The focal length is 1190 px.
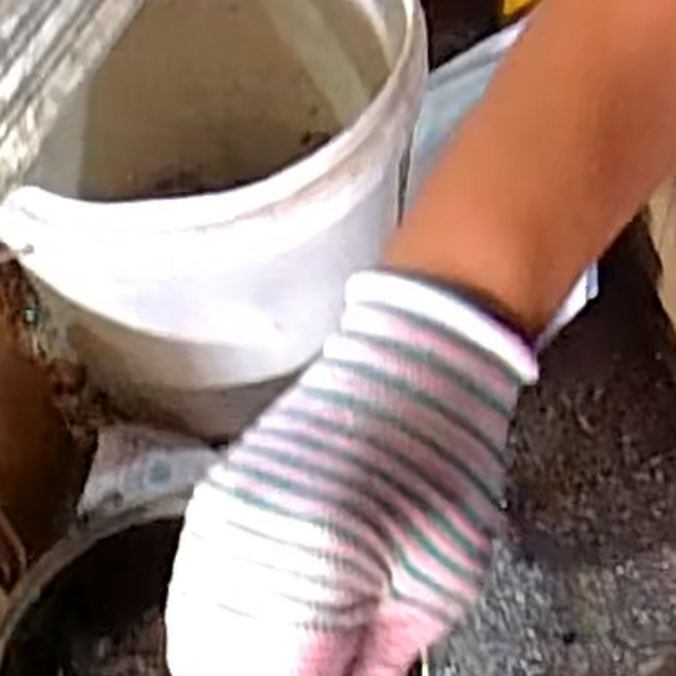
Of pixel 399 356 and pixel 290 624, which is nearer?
pixel 290 624

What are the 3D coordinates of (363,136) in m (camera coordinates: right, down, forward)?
(0.014, -0.109, 0.645)

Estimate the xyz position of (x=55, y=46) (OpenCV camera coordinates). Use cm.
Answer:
(-15.0, -15.5, 64.9)

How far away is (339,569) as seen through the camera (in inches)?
12.25

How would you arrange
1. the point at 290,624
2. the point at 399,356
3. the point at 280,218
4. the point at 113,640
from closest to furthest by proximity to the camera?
the point at 290,624, the point at 399,356, the point at 280,218, the point at 113,640

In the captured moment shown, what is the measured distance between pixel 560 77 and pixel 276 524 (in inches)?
6.44

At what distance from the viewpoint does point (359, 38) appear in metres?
0.84

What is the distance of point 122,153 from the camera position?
971mm

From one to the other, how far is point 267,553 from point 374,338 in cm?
7.9

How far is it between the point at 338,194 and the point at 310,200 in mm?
17

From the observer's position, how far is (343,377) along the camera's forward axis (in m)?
0.36

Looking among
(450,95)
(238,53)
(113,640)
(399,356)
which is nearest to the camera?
(399,356)

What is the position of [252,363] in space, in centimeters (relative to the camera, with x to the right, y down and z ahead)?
(-5.6, 1.7, 79.3)

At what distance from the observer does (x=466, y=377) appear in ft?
1.15

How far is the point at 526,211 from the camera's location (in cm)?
36.1

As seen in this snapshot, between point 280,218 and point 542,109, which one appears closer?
point 542,109

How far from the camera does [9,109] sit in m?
0.63

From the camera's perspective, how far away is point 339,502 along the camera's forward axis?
0.32m

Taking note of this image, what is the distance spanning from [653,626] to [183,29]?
0.56 m

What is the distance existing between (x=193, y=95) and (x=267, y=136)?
0.07 metres

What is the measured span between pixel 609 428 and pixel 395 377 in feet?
1.88

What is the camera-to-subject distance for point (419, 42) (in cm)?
67.6

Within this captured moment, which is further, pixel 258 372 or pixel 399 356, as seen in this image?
pixel 258 372
